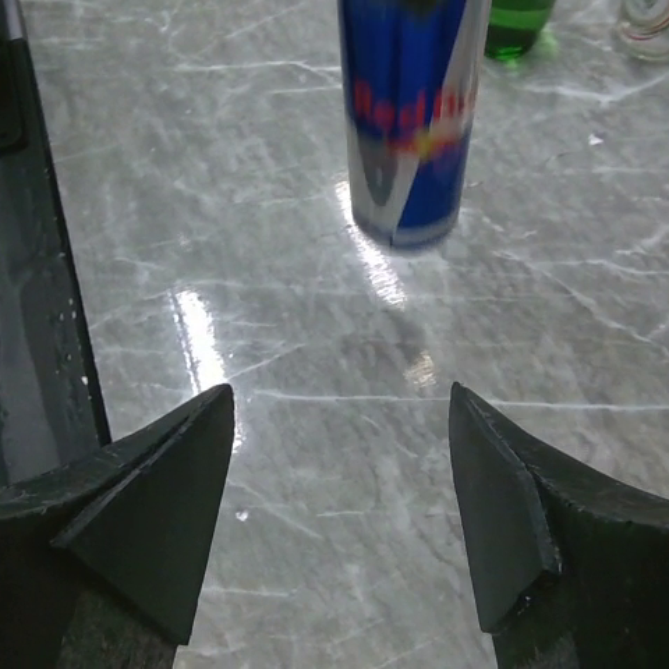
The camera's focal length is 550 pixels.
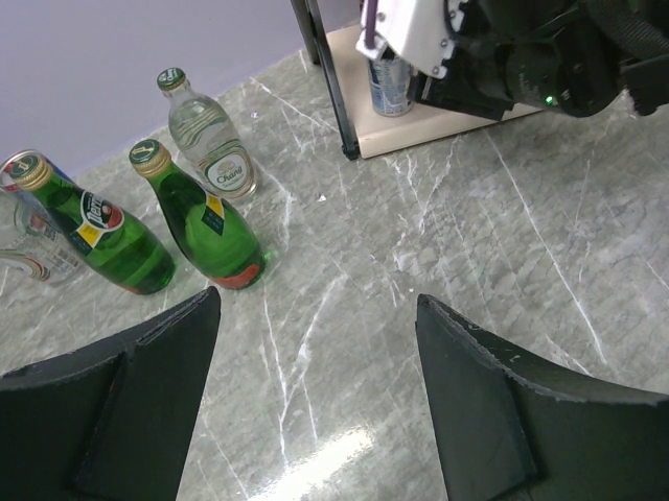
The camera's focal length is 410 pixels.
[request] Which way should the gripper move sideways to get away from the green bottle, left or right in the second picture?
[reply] Right
